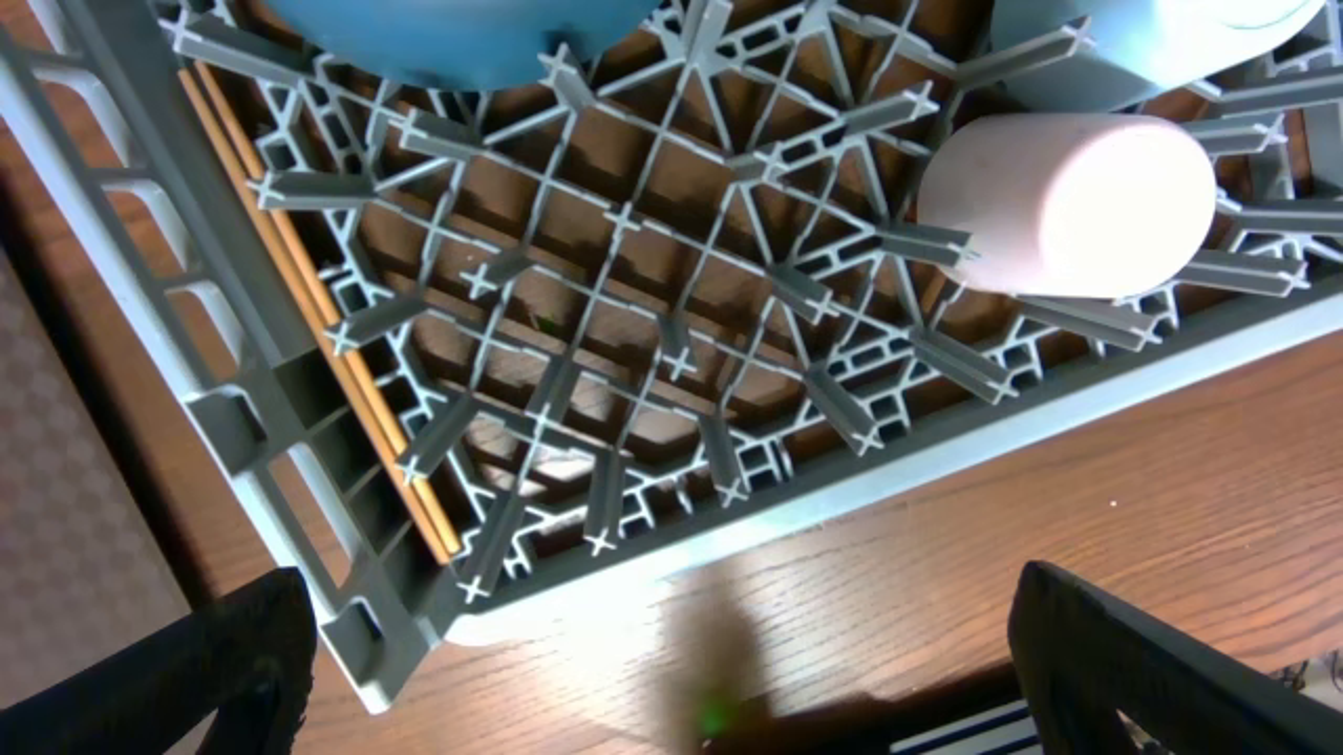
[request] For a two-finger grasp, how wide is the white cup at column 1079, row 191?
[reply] 6.1cm.
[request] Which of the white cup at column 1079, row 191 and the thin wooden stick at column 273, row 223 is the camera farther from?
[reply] The thin wooden stick.
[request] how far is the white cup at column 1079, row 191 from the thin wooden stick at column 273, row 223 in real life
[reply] 30.8cm.
